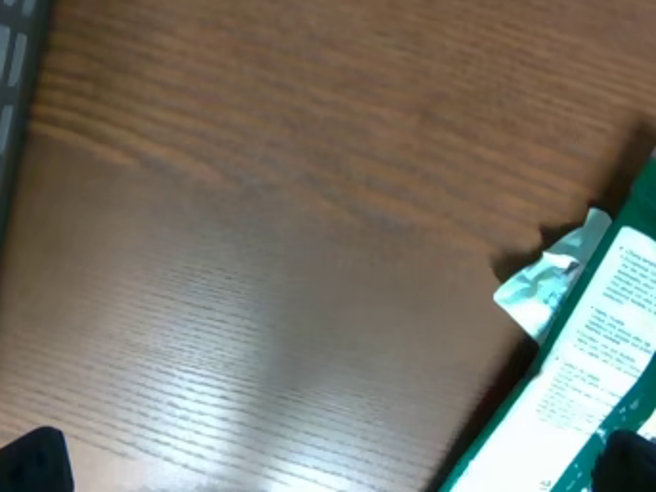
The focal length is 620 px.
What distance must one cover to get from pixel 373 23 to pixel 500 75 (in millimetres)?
80

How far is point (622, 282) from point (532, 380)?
0.07m

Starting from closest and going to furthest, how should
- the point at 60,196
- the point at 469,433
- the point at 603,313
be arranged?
the point at 603,313, the point at 60,196, the point at 469,433

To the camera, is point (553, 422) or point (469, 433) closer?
point (553, 422)

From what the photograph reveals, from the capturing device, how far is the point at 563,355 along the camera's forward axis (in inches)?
13.67

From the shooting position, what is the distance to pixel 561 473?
0.37 meters

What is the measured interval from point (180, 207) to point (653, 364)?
0.28 meters

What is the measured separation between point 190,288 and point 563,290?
22.0 cm

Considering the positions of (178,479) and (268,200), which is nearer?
(268,200)

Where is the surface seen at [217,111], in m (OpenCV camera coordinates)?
(-0.065, -0.078, 0.363)

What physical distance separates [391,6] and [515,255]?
6.49 inches

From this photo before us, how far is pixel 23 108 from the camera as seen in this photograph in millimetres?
344

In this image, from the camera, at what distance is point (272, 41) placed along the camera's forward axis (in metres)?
0.36

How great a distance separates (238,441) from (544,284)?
212 mm

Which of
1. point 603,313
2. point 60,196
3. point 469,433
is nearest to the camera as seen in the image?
point 603,313

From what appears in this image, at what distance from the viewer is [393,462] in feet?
1.31

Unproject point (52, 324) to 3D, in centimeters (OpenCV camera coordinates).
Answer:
(-17.0, 4.8, 38.1)

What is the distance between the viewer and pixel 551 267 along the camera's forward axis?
0.36m

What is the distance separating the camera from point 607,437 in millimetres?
358

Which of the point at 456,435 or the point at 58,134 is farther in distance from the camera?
the point at 456,435

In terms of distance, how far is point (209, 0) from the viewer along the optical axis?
35.3 cm

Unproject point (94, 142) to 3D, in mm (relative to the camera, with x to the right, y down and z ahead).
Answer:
(-137, -61, 364)

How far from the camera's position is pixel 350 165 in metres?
0.37
